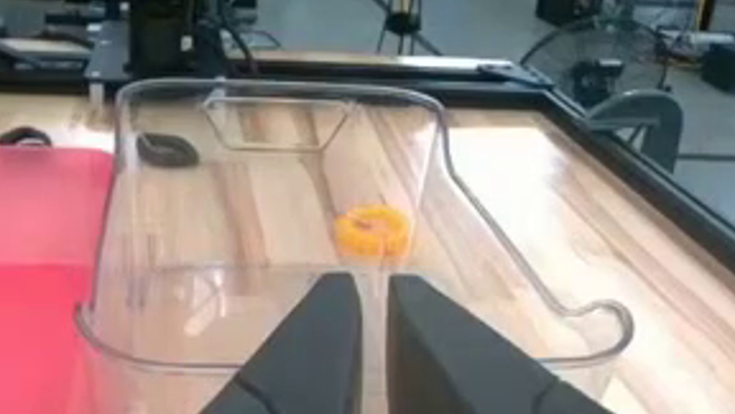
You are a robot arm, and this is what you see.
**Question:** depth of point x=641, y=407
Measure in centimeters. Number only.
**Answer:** 41.3

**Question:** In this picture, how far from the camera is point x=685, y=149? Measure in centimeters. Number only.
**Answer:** 336.6

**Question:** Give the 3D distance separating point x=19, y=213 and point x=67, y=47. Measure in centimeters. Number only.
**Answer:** 41.5

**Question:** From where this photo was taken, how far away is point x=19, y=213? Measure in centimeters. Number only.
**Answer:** 43.0

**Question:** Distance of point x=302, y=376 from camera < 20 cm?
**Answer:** Yes

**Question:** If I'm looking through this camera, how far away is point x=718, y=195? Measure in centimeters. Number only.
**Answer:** 296.9

